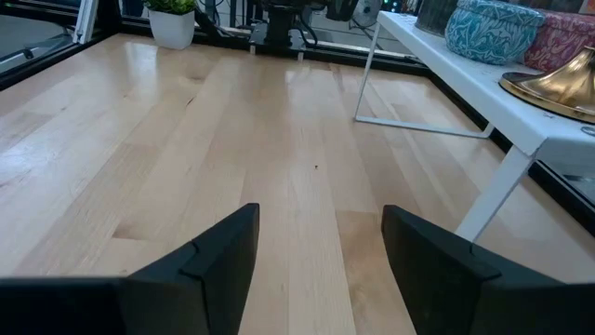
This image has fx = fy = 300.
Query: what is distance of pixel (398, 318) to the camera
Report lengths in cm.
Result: Approximately 21.5 cm.
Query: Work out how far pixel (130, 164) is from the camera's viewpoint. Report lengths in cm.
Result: Approximately 30.7 cm.
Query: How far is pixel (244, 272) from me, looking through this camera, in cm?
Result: Approximately 8.6 cm.
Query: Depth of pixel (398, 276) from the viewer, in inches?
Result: Approximately 3.7 in.
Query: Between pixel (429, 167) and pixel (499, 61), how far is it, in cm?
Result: Approximately 18.1 cm.
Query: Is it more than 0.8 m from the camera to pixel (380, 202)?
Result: No.
